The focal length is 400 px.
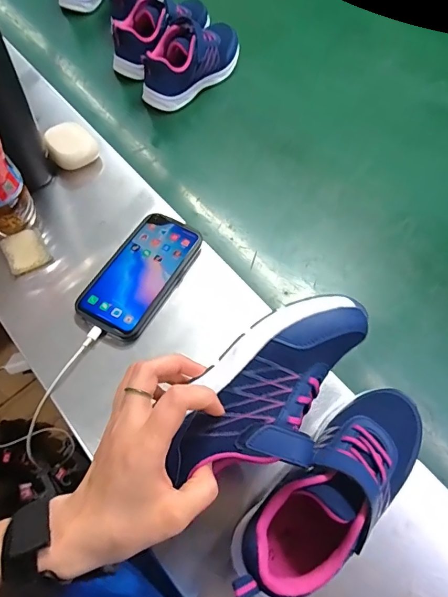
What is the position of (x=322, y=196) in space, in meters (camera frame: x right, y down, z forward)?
(0.144, -0.147, 0.585)

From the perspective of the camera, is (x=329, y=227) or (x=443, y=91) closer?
(x=329, y=227)

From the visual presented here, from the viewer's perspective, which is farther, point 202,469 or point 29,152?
point 29,152

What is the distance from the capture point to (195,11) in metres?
0.69

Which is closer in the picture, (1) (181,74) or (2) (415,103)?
(1) (181,74)

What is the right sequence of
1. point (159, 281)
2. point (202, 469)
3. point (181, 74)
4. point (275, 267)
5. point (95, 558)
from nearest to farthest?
point (95, 558) → point (202, 469) → point (159, 281) → point (275, 267) → point (181, 74)

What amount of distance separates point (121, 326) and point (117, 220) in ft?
0.83

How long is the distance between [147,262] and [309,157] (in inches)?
12.67

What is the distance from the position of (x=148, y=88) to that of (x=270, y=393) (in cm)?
53.8

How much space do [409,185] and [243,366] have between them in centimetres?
44.7

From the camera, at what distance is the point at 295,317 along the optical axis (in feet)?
0.99

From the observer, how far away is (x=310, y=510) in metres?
0.34

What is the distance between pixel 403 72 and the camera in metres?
0.73

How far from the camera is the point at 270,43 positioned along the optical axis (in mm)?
757

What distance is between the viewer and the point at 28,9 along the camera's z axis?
1.41 metres

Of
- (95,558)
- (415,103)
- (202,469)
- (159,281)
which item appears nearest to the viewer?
(95,558)

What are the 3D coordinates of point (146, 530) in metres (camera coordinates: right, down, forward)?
(-0.049, 0.145, 0.252)

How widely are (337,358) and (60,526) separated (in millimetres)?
229

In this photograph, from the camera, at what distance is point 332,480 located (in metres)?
0.31

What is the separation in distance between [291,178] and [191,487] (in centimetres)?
46.6

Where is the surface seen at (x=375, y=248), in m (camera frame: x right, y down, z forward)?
(0.204, -0.068, 0.543)

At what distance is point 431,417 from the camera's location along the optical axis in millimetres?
434

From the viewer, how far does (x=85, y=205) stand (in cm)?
59.4
